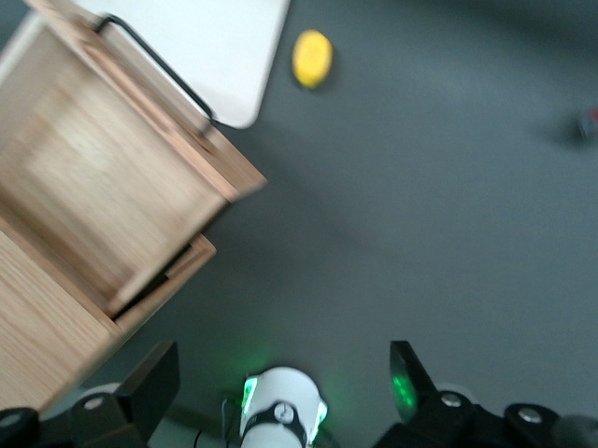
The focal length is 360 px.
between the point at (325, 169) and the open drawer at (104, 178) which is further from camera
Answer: the point at (325, 169)
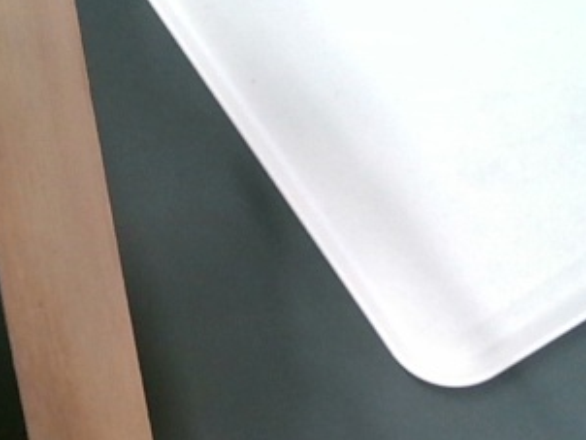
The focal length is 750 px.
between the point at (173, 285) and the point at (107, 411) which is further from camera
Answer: the point at (173, 285)
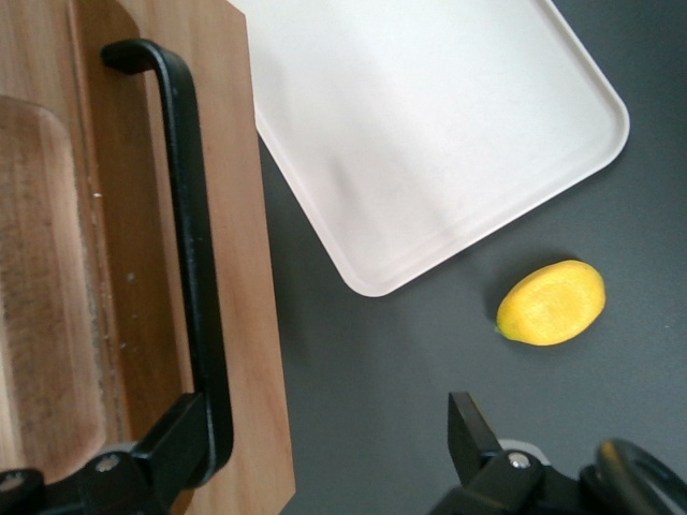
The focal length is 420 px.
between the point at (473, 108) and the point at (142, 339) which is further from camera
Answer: the point at (473, 108)
